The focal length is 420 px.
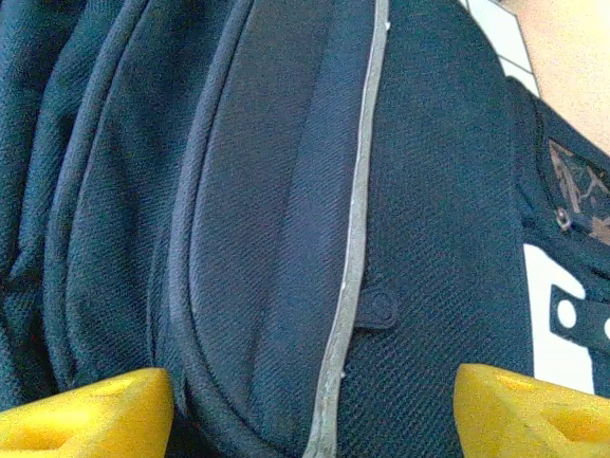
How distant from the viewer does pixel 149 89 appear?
12.4cm

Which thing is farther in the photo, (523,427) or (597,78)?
(597,78)

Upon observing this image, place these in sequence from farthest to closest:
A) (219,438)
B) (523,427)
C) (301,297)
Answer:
(301,297)
(219,438)
(523,427)

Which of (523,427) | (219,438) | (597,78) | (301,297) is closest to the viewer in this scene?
(523,427)

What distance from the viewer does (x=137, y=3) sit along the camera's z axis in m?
0.124

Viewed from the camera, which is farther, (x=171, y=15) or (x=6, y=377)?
(x=171, y=15)

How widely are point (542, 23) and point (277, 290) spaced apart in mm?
563

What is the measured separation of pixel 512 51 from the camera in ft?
1.636

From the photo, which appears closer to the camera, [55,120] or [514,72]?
[55,120]

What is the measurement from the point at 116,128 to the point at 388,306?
94 millimetres

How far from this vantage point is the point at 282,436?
0.316 ft

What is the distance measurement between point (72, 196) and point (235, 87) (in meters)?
0.055

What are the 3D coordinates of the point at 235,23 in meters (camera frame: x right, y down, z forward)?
(-0.022, -0.066, 0.133)

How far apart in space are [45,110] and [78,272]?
49 mm

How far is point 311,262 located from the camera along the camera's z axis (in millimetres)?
118

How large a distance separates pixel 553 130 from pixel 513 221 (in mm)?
123

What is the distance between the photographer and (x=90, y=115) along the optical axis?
11.0cm

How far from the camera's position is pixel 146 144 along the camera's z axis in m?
0.121

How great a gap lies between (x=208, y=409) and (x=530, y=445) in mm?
61

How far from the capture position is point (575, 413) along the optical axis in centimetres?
6.9

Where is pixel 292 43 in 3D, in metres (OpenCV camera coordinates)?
(-0.004, -0.064, 0.145)

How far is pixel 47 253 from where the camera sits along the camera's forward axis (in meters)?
0.100

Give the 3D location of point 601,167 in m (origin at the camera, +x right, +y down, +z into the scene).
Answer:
(0.209, -0.043, 0.295)
